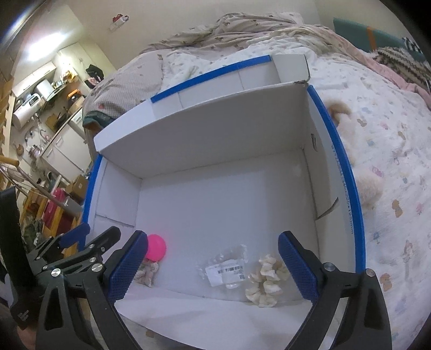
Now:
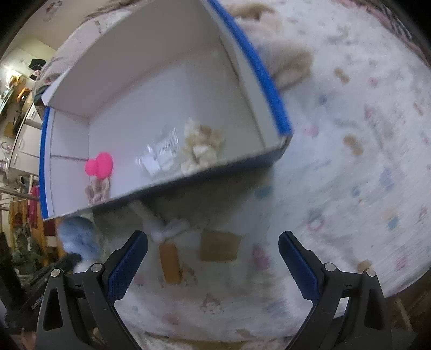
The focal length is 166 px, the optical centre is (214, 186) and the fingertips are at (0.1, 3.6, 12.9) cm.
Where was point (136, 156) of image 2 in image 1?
[196, 258]
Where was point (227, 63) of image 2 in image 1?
[309, 188]
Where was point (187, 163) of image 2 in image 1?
[252, 290]
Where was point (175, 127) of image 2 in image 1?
[246, 247]
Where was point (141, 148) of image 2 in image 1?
[202, 251]
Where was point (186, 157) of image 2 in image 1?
[252, 285]
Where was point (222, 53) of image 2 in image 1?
[305, 174]
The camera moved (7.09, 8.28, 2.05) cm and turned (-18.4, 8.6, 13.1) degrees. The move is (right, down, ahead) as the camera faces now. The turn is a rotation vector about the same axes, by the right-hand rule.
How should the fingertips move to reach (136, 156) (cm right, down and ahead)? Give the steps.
Match in image 1: (196, 258)
Lens distortion: too large to triangulate
Depth: about 22.7 cm
Right of the camera: about -11.7 cm
Down from the camera: about -4.7 cm
Offset = (right, down, depth) - fingertips = (-11.7, -4.7, 22.7) - (0.1, 3.6, 12.9) = (-11.8, -8.3, 9.8) cm
Between the fingers? no
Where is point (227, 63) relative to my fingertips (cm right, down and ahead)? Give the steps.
Match in image 1: (309, 188)
Lens distortion: too large to triangulate
Depth: about 18.4 cm
Right of the camera: about 1.9 cm
Down from the camera: about -17.3 cm
Offset = (right, down, depth) - fingertips = (1.9, -17.3, 18.4) - (0.1, 3.6, 12.9) = (1.8, -20.9, 5.5) cm
Between the fingers? no
